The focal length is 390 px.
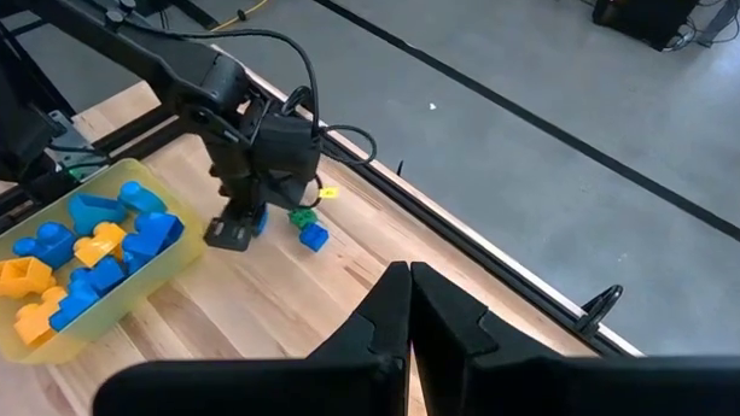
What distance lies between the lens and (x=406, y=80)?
2.212 metres

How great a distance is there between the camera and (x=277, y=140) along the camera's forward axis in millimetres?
425

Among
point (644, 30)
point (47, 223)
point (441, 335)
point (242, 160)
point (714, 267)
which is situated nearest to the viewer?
point (441, 335)

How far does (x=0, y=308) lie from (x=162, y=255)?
21.1 cm

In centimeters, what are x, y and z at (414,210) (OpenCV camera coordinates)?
(7.2, 0.4, 62.9)

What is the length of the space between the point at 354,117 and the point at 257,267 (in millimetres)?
1555

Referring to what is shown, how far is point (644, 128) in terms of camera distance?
2.017 m

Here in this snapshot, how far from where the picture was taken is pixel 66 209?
571 mm

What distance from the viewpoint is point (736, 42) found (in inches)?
96.61

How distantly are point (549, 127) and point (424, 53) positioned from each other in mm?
858

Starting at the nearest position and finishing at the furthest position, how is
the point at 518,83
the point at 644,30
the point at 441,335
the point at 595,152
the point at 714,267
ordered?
1. the point at 441,335
2. the point at 714,267
3. the point at 595,152
4. the point at 518,83
5. the point at 644,30

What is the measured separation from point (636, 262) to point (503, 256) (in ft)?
4.406

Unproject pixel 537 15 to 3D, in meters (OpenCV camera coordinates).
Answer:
(1.139, -1.311, 2.634)

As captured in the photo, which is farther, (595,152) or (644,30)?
(644,30)

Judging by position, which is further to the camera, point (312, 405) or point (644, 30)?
point (644, 30)

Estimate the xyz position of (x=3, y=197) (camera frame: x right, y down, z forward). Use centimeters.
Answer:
(-57.6, -1.7, 61.8)

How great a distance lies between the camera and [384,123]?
201.2 centimetres

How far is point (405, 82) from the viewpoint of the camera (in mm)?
2199

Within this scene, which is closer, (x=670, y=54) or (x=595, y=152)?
(x=595, y=152)

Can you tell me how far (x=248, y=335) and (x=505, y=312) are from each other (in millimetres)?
356

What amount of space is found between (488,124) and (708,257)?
110.6 centimetres

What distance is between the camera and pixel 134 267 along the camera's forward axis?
536 mm

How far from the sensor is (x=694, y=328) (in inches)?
56.26
